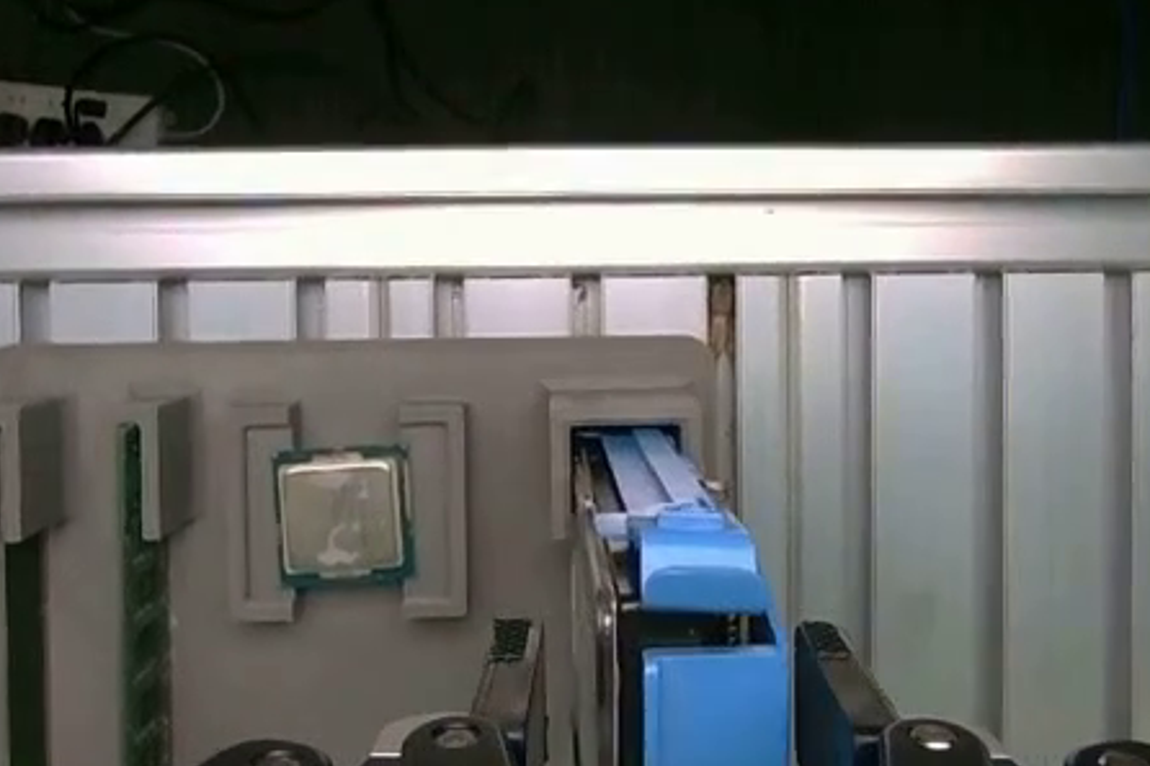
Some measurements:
> Was the camera aimed too far left to have the processor chip at pixel <344, 519> centred?
A) yes B) no
B
> Moving the processor chip at pixel <344, 519> away from the photo's centre by pulling: which side is the puller on, left or right?
A) left B) right
A
> Does reaching the processor chip at pixel <344, 519> with the camera take a longer move than reaching the disk at pixel <712, 733>?
A) yes B) no
A
> Using a heat-style depth colormap where near is light and far is dark, would the disk at pixel <712, 733> or the processor chip at pixel <344, 519> be the darker patch? Pick the processor chip at pixel <344, 519> or the disk at pixel <712, 733>.
A) the disk B) the processor chip
B
